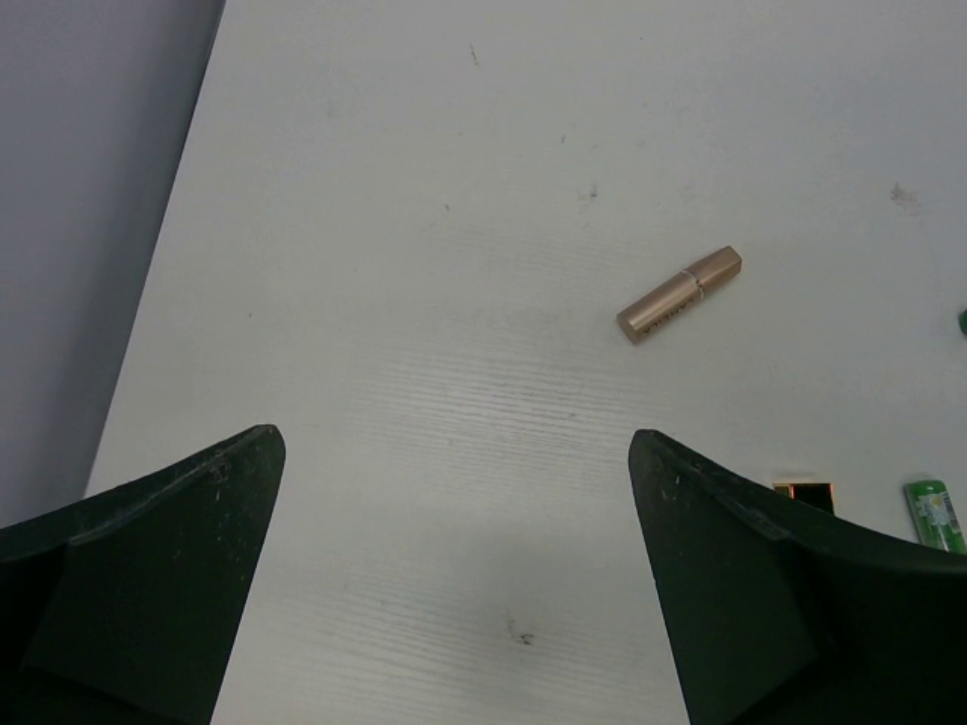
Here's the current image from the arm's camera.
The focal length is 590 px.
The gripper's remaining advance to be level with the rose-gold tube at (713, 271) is 18.7 centimetres.
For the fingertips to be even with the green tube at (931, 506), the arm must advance 6.4 centimetres.
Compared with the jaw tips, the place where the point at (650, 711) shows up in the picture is lower.
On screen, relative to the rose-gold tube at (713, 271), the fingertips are lower.
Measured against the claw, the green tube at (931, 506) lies right.
